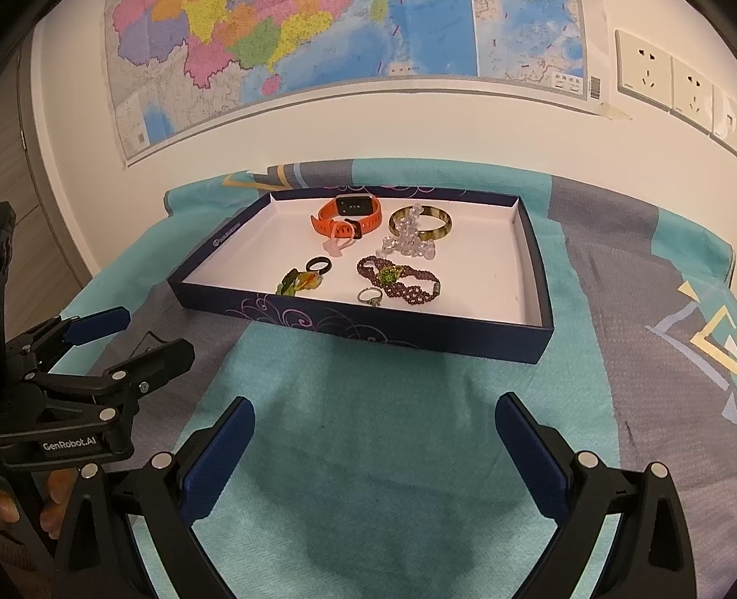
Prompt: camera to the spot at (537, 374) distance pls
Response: approximately 150 millimeters

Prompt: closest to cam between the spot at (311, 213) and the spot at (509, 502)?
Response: the spot at (509, 502)

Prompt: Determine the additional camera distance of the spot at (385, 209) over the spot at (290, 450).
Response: approximately 172 millimeters

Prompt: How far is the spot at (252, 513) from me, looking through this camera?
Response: approximately 108 millimeters

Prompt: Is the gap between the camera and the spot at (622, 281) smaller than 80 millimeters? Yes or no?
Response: no

